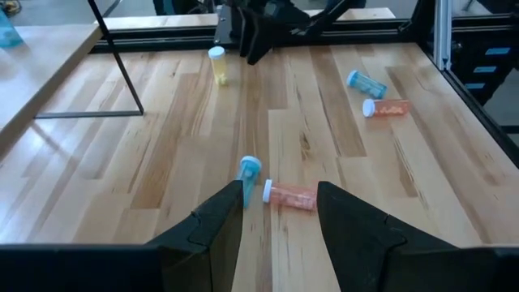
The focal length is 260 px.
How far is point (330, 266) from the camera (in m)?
0.262
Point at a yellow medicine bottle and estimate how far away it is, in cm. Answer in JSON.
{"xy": [216, 52], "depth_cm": 43.1}
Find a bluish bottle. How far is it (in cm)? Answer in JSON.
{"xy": [359, 81], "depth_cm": 44.0}
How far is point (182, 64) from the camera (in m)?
0.524
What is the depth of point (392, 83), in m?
0.457
